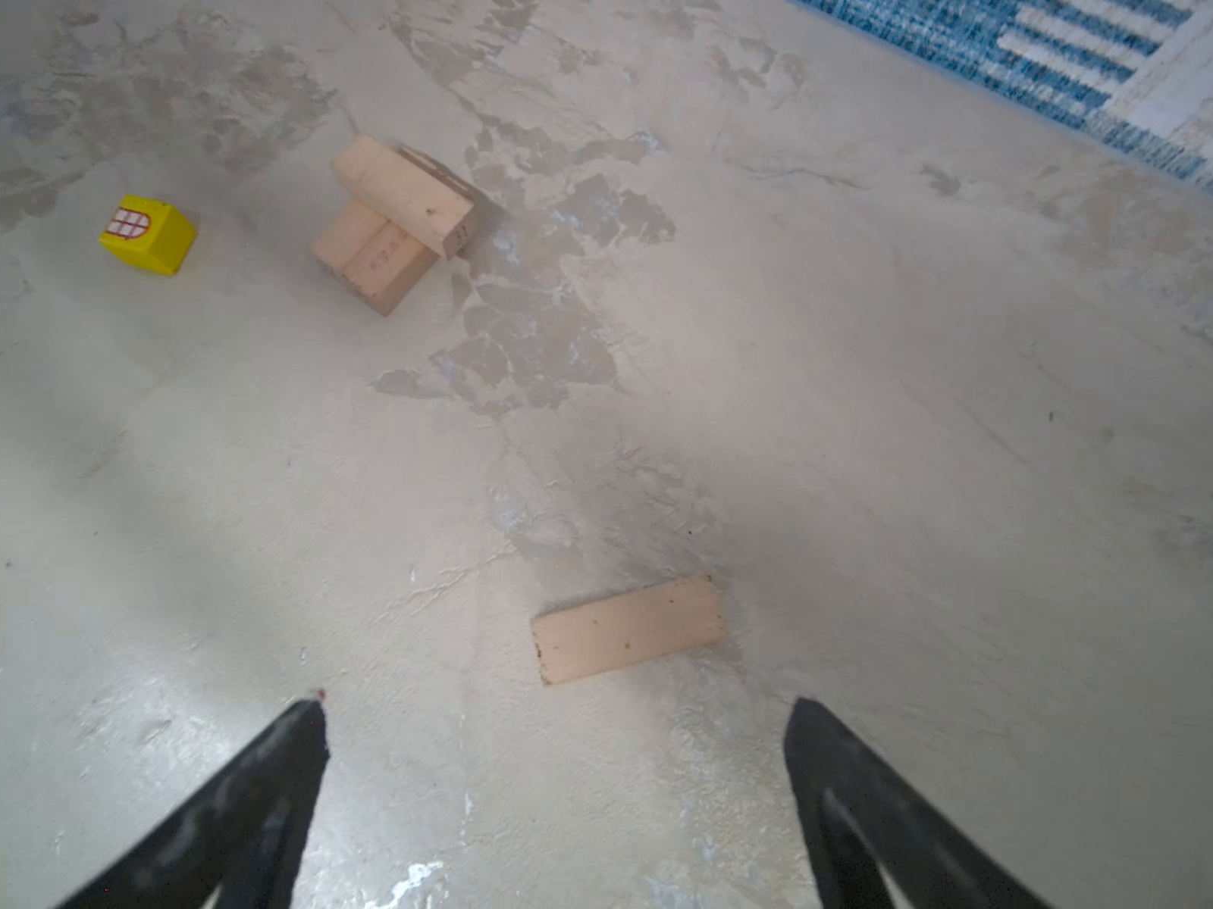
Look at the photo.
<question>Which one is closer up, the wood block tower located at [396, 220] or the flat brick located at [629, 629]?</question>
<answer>the flat brick</answer>
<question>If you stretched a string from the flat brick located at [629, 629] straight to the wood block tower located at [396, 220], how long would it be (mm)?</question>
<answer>211 mm</answer>
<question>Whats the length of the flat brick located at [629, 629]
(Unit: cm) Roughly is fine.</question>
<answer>8 cm</answer>
